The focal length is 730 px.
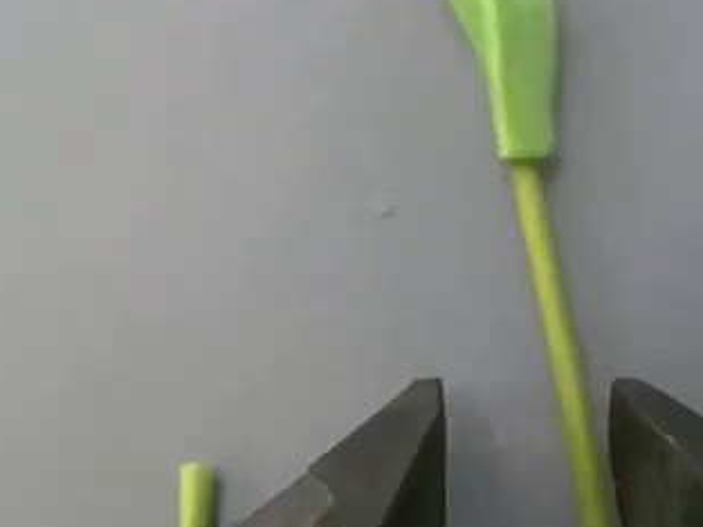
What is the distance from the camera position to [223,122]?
0.14m

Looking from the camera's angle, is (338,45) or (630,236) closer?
(630,236)

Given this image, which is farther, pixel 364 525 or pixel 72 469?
pixel 72 469

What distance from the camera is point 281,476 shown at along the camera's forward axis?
11.2cm

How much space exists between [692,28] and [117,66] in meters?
0.12

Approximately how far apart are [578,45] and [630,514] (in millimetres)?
94

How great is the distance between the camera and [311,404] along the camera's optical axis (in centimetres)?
11.7

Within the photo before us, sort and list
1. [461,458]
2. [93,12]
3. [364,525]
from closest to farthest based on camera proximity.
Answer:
[364,525] < [461,458] < [93,12]

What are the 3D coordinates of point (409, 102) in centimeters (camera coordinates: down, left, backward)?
(-3.1, -1.2, -14.0)

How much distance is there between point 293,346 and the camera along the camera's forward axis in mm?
121

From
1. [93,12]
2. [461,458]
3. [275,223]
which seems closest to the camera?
[461,458]

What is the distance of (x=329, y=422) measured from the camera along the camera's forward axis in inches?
4.53

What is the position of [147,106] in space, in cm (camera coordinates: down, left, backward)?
(-2.9, 3.7, -14.4)

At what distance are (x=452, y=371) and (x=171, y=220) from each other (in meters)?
0.06

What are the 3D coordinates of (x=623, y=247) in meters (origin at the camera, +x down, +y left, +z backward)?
(-0.003, -0.048, -0.123)

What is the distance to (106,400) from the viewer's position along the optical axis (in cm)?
12.0

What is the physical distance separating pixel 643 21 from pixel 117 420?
0.12 metres

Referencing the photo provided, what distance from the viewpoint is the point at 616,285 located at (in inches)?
4.73

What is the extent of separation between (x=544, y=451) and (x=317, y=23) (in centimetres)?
9.5

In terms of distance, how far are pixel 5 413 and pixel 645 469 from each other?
0.10 metres

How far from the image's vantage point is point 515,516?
106 mm

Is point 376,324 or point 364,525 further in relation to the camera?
point 376,324

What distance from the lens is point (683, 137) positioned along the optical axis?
132 mm
